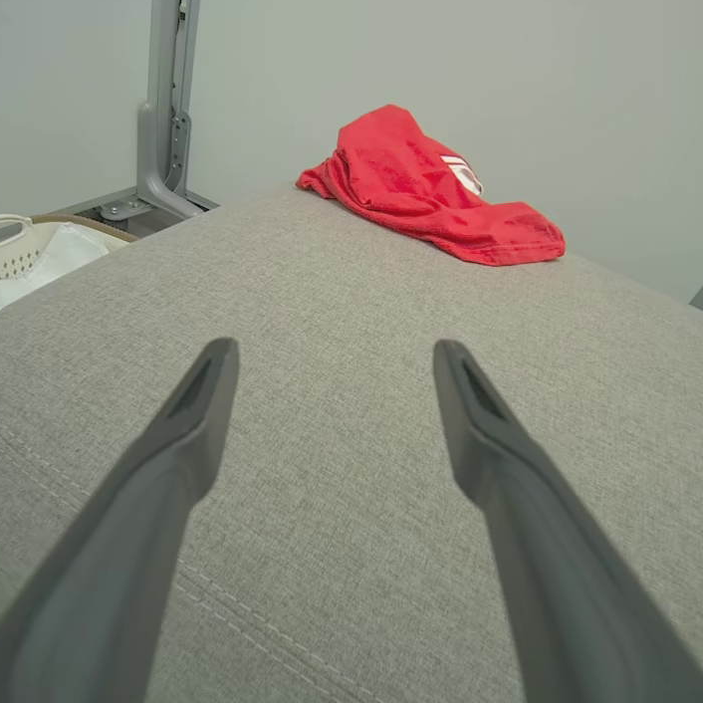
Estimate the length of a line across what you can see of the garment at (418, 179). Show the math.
Real span ≈ 23.6 cm
Edge pixels: (337, 142), (564, 247)
Span in pixels = √((564 − 337)² + (247 − 142)²) = 250 px
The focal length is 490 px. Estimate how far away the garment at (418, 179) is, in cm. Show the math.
Depth = focal length × real span / span in pixels = 490 × 23.6 / 250 = 46.3 cm
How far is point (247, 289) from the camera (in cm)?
31.1
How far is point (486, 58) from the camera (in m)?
0.712
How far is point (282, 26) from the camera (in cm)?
81.6
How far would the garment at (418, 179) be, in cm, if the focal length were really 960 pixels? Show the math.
Depth = focal length × real span / span in pixels = 960 × 23.6 / 250 = 90.6 cm
